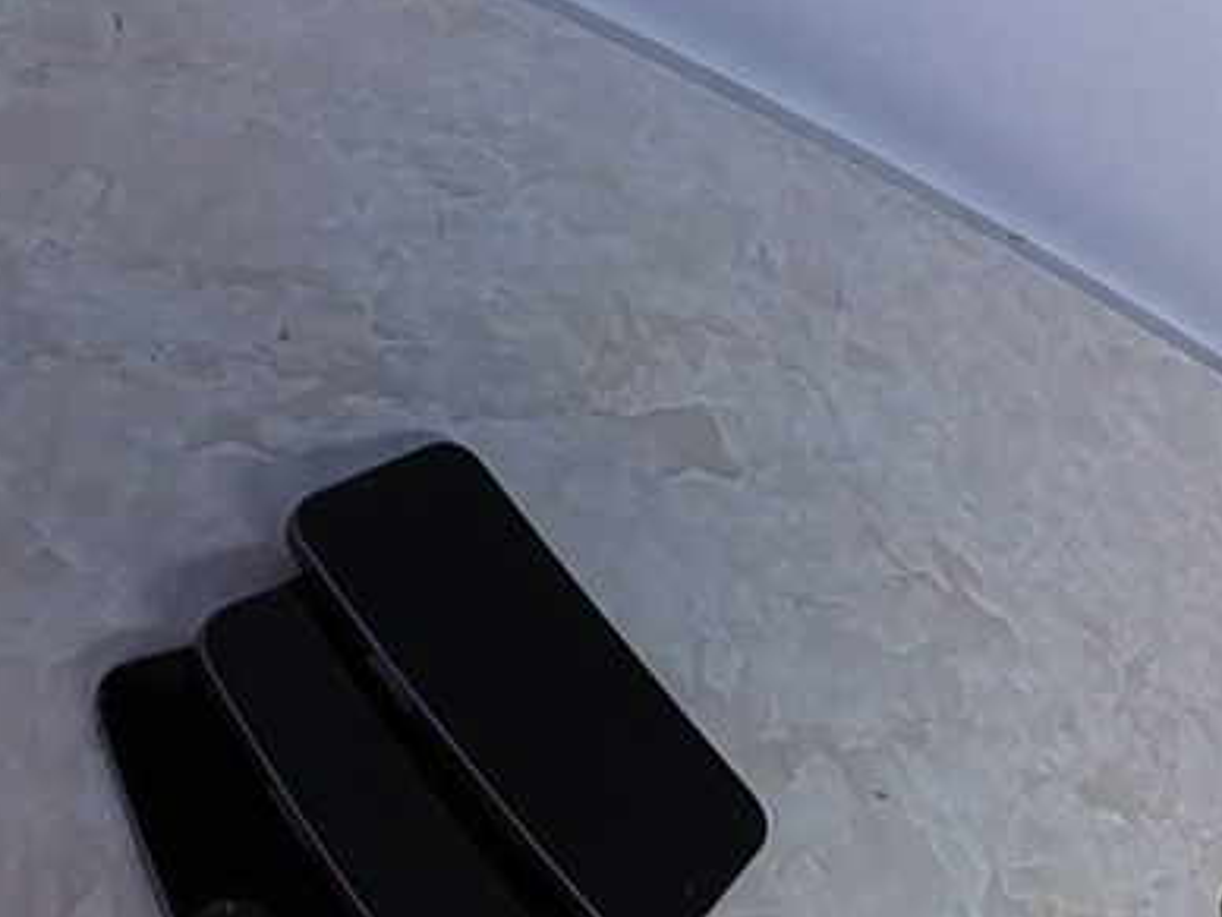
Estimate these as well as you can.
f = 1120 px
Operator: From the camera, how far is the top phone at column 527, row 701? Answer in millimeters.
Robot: 276
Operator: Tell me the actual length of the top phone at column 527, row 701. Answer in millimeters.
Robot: 146
